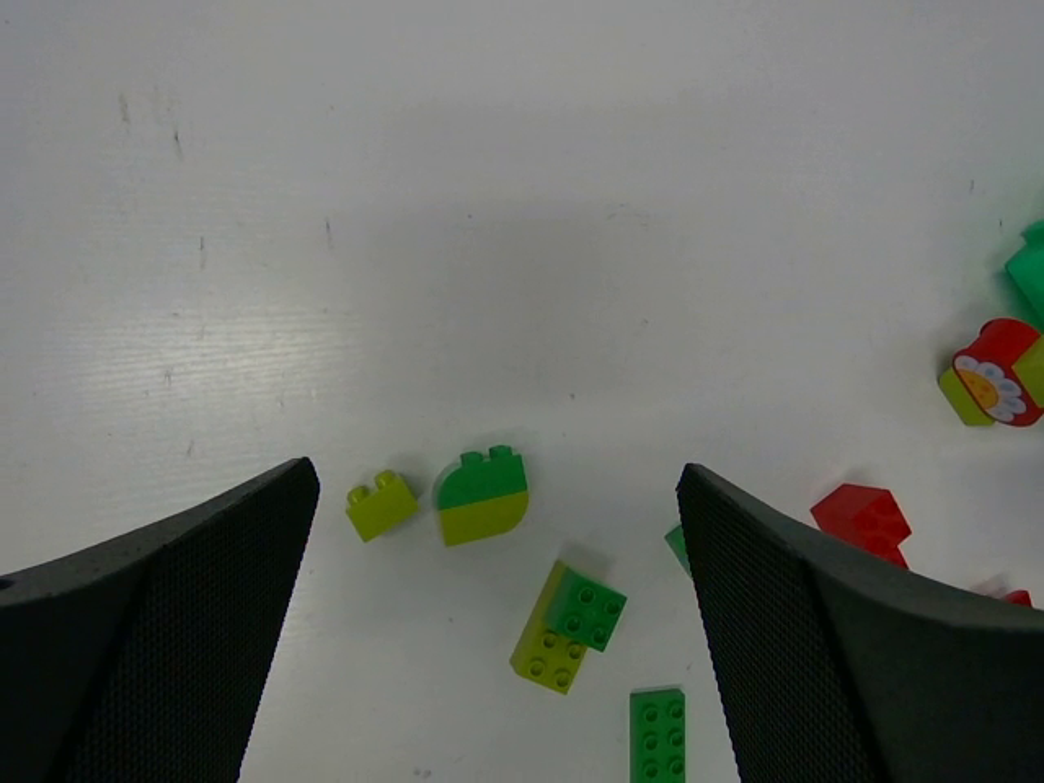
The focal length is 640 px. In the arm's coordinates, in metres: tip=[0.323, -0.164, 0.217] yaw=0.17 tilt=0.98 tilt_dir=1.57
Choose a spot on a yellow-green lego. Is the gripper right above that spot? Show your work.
Yellow-green lego: at (376, 513)
Where the gripper would land: (422, 455)
Gap right in the picture: about -0.024 m
Gap up in the picture: about -0.028 m
Picture right, in the arm's axes = (cos(yaw), sin(yaw)) = (cos(0.17), sin(0.17)) = (0.986, 0.169)
Picture up, in the arm's axes = (-sin(yaw), cos(yaw)) = (-0.169, 0.986)
Move = gap right * picture right + gap up * picture up = -0.024 * (0.986, 0.169) + (-0.028) * (-0.169, 0.986) = (-0.019, -0.032) m
Goal = tip + move = (0.323, -0.164) + (-0.019, -0.032) = (0.304, -0.196) m
Length of the move = sqrt((-0.019)^2 + (-0.032)^2) = 0.037 m
Lined up (within 0.02 m)? 0.037 >= 0.02, so no
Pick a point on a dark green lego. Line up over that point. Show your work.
Dark green lego: at (658, 710)
Where the gripper would land: (422, 455)
Gap right in the picture: about 0.137 m
Gap up in the picture: about -0.146 m
Picture right, in the arm's axes = (cos(yaw), sin(yaw)) = (cos(0.17), sin(0.17)) = (0.986, 0.169)
Picture up, in the arm's axes = (-sin(yaw), cos(yaw)) = (-0.169, 0.986)
Move = gap right * picture right + gap up * picture up = 0.137 * (0.986, 0.169) + (-0.146) * (-0.169, 0.986) = (0.160, -0.121) m
Goal = tip + move = (0.323, -0.164) + (0.160, -0.121) = (0.483, -0.285) m
Length of the move = sqrt(0.160^2 + (-0.121)^2) = 0.201 m
Already lined up (within 0.02 m)? 0.201 >= 0.02, so no
